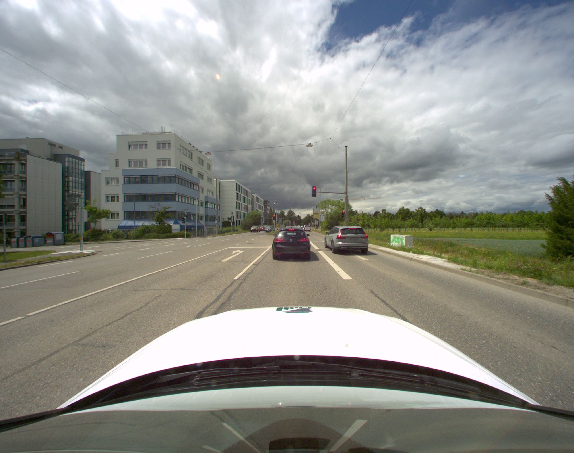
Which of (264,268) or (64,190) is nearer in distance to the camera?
(264,268)

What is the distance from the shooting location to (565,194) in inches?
508

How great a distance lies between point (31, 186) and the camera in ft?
147

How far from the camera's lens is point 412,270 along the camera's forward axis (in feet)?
22.9

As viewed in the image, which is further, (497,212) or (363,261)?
(497,212)

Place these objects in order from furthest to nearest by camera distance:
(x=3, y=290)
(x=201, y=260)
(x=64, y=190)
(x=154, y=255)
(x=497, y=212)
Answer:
1. (x=497, y=212)
2. (x=64, y=190)
3. (x=154, y=255)
4. (x=201, y=260)
5. (x=3, y=290)

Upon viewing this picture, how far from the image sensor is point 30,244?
1217 inches

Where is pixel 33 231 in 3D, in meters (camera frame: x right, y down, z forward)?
(-53.93, 1.31, 45.05)

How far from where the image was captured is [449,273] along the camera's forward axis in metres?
6.47

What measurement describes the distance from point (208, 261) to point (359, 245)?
7.20 m

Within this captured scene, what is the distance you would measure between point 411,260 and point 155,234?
118 feet

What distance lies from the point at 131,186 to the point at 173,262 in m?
45.3

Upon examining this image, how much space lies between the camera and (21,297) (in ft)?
16.1

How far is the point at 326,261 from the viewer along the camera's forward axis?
9017mm

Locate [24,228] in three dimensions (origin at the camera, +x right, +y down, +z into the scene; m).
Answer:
(-54.16, 0.64, 43.59)

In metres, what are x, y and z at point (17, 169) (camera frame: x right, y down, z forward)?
(-55.23, -11.14, 43.34)

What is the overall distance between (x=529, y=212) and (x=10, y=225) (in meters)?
98.7

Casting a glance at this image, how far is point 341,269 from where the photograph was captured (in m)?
7.38

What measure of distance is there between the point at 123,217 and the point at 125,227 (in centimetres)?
301

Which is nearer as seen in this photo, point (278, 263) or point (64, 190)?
point (278, 263)

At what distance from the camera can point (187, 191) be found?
48.3m

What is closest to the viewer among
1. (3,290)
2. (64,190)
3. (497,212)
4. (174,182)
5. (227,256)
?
(3,290)

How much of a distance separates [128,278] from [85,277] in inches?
68.7
